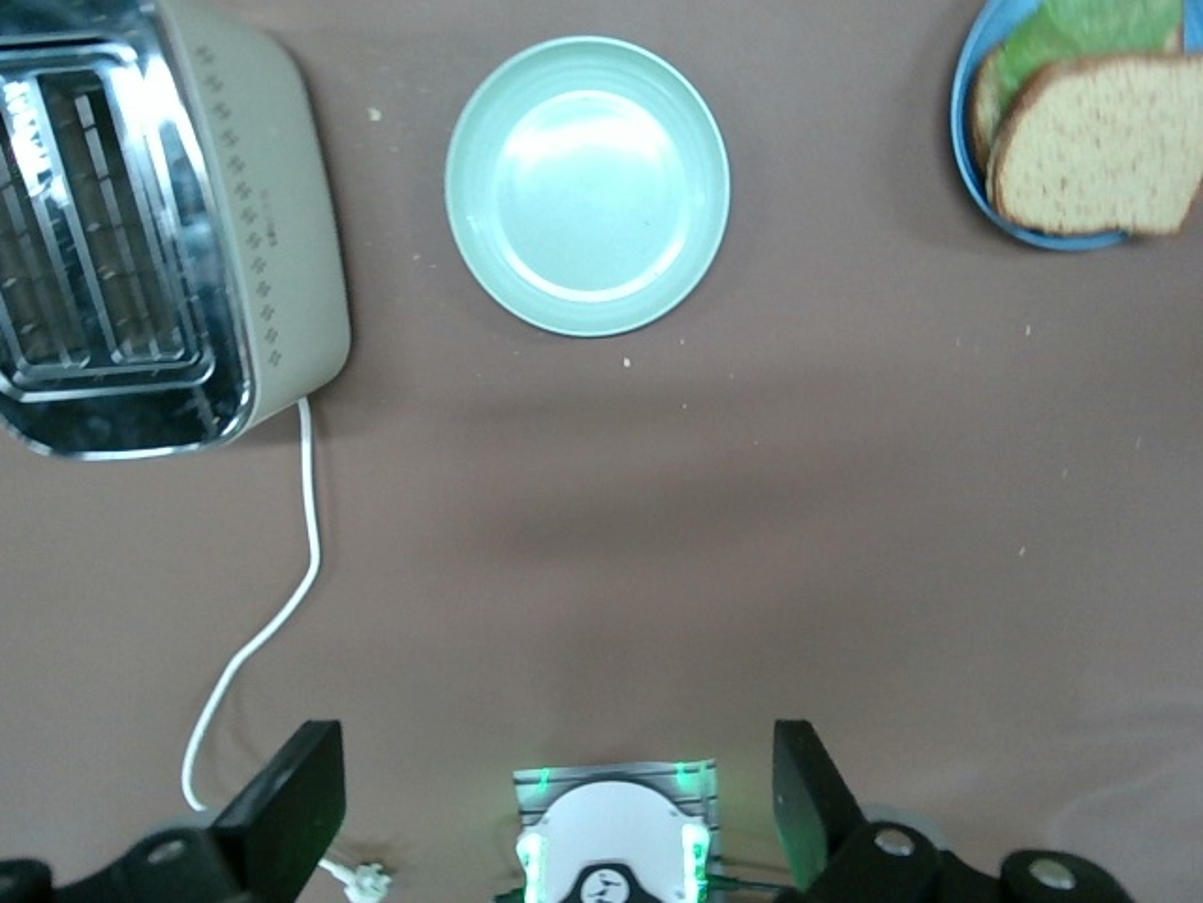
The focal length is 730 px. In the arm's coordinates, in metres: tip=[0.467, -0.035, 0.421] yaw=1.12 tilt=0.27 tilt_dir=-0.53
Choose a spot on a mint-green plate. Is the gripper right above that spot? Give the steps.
Mint-green plate: pixel (587, 158)
Spot straight below the gripper: (605, 345)
Error right in the image ≈ -0.010 m
Error up in the image ≈ 0.135 m
Image right, in the arm's axes = (cos(yaw), sin(yaw)) = (cos(1.12), sin(1.12)) = (0.436, 0.900)
Image up, in the arm's axes = (-sin(yaw), cos(yaw)) = (-0.900, 0.436)
Move = error right × image right + error up × image up = -0.010 × (0.436, 0.900) + 0.135 × (-0.900, 0.436) = (-0.126, 0.050) m
New position = tip + move = (0.467, -0.035) + (-0.126, 0.050) = (0.341, 0.015) m
Distance to move = √((-0.126)² + 0.050²) = 0.136 m
Lined up (within 0.02 m)? 0.136 ≥ 0.02, so no
